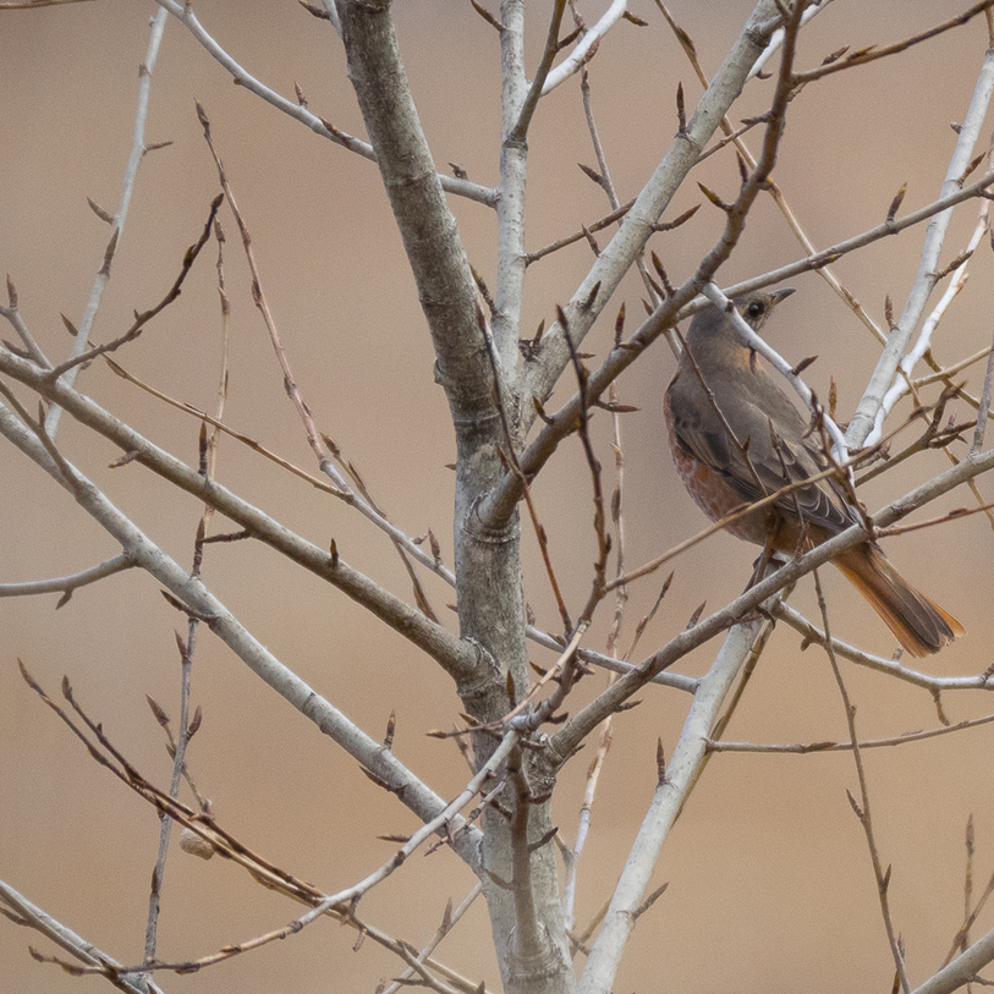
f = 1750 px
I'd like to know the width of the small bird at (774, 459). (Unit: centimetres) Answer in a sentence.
The width across the small bird at (774, 459) works out to 6.8 centimetres.
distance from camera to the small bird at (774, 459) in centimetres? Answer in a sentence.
The camera sees the small bird at (774, 459) at a depth of 88.4 centimetres.
